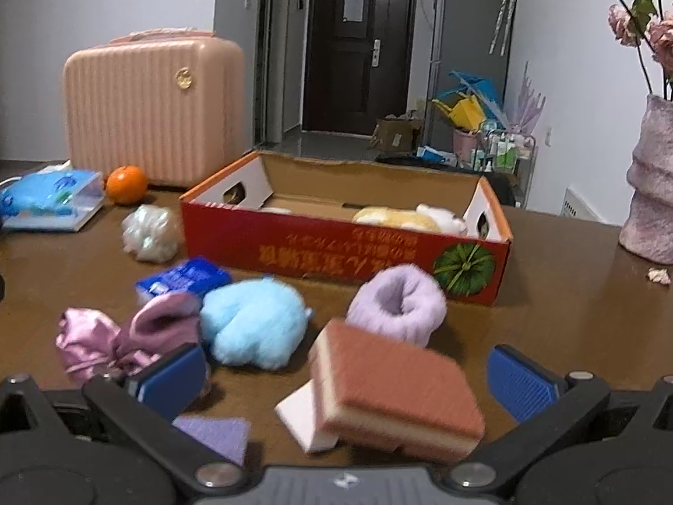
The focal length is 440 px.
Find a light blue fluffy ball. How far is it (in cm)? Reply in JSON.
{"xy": [251, 320], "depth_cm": 30.8}
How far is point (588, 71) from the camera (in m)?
1.32
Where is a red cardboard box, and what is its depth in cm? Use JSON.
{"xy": [316, 241], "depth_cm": 40.7}
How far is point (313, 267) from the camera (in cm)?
42.1
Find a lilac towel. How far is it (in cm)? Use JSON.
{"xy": [403, 304], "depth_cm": 31.3}
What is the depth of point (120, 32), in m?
2.58
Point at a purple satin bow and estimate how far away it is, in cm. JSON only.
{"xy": [92, 344], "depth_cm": 24.9}
